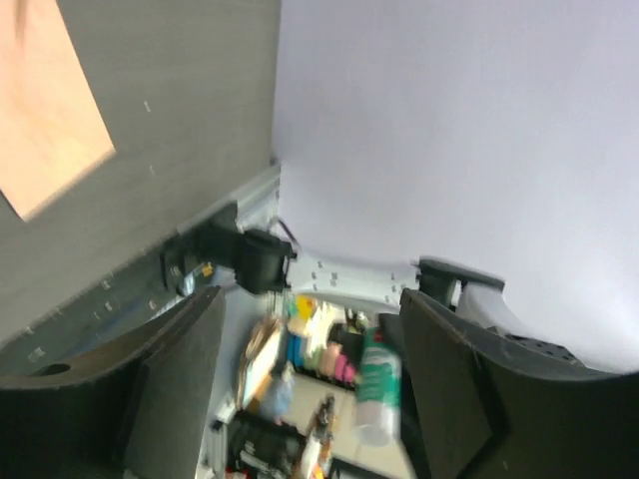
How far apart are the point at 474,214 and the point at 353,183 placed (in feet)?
0.805

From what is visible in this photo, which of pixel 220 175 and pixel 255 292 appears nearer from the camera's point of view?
pixel 255 292

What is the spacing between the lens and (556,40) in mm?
592

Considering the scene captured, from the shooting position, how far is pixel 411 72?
2.239 ft

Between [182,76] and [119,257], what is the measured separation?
0.226 metres

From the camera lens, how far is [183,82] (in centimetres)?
46.9

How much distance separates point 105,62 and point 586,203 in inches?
29.19

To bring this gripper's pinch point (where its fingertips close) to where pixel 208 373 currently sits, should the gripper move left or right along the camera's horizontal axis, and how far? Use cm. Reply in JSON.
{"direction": "left", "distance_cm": 3.0}

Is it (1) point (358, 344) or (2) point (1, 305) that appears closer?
(1) point (358, 344)

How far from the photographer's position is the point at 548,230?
0.717m

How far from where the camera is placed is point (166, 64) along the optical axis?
1.420ft

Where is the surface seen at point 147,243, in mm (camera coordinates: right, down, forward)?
(-213, 3, 480)

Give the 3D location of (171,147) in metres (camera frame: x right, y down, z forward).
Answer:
(-0.183, -0.116, 0.479)

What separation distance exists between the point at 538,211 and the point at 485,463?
2.422 feet

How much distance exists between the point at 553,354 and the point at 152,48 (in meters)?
0.490

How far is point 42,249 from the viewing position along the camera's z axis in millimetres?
340

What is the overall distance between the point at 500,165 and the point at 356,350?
59.8 centimetres

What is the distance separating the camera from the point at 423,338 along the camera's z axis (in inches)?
4.25

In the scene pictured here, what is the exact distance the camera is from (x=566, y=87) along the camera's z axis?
61.4 centimetres

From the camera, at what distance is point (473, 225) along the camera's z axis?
2.499 feet

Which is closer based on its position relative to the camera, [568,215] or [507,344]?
[507,344]

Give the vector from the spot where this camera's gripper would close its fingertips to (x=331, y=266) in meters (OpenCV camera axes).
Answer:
(0.020, 0.017, 0.403)

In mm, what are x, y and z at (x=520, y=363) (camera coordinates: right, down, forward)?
(37, 22, 71)

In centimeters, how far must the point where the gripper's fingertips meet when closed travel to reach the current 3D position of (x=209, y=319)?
4.4

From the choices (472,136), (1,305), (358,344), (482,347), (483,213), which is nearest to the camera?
(482,347)

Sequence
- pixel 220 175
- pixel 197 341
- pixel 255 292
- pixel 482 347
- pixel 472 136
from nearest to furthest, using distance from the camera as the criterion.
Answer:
pixel 482 347 < pixel 197 341 < pixel 255 292 < pixel 220 175 < pixel 472 136

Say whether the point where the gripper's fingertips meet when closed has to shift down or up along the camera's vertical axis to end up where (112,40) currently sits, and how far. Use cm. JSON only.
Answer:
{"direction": "up", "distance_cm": 20.3}
